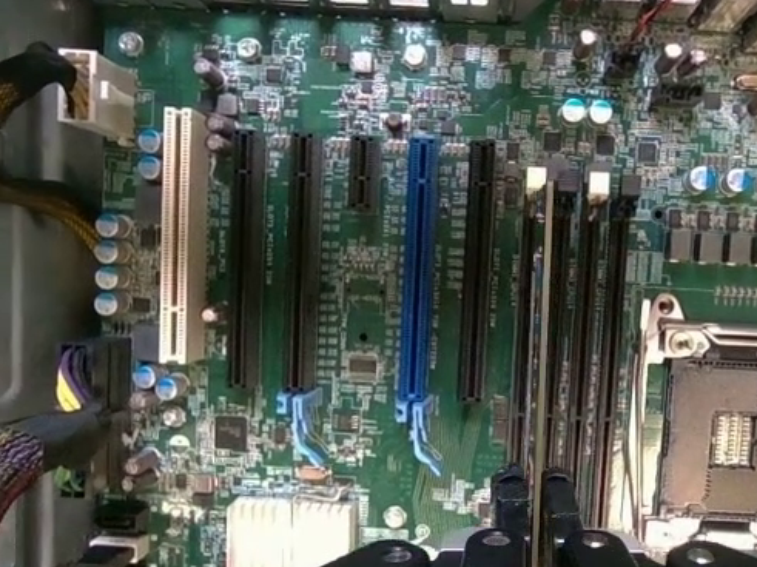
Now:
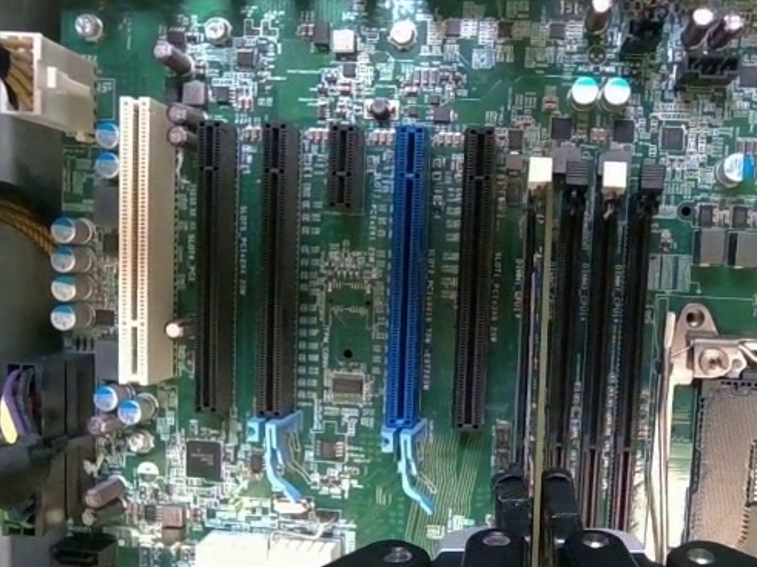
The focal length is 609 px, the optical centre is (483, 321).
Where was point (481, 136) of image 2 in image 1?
[484, 147]
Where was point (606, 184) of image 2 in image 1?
[592, 190]
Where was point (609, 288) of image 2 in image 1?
[593, 280]
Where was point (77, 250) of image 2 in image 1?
[119, 243]
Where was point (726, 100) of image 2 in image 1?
[692, 121]
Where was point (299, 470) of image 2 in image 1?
[319, 441]
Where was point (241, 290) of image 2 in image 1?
[267, 280]
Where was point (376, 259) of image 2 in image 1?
[390, 253]
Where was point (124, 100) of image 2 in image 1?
[167, 110]
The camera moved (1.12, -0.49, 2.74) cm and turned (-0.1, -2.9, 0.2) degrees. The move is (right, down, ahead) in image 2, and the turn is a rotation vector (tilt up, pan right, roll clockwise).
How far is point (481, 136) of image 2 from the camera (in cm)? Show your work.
Match in image 1: (484, 147)
Lens distortion: small
Corrected for the turn = (484, 147) rotated by (0.1, 2.9, -0.2) degrees = (514, 146)
Shift in x = 514 − 481 = 33 px
Pixels from centre = 514 − 483 = 31 px
Depth = (focal length × move right − pixels from centre × move ahead) / shift = (609 × 1.12 − 31 × 2.74) / 33 = (682.08 − 84.94) / 33 = 597.14 / 33 = 18.1 cm
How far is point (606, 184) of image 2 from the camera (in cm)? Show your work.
Match in image 1: (592, 190)
Lens distortion: small
Corrected for the turn = (592, 190) rotated by (0.1, 2.9, -0.2) degrees = (624, 187)
Shift in x = 624 − 606 = 18 px
Pixels from centre = 624 − 483 = 141 px
Depth = (focal length × move right − pixels from centre × move ahead) / shift = (609 × 1.12 − 141 × 2.74) / 18 = (682.08 − 386.34) / 18 = 295.74 / 18 = 16.4 cm
